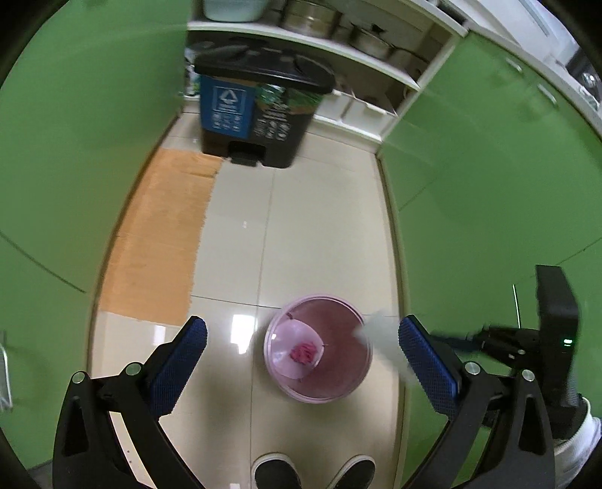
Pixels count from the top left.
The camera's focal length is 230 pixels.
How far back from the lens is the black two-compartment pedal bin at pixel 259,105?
54.5 centimetres
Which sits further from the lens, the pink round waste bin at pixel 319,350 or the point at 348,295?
The point at 348,295
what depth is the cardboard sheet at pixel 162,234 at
58.4 centimetres
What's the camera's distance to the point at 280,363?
52.5 centimetres
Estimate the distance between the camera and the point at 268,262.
65.5 centimetres
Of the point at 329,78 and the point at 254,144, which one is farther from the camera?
The point at 254,144
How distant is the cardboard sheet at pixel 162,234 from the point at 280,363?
48.7 centimetres
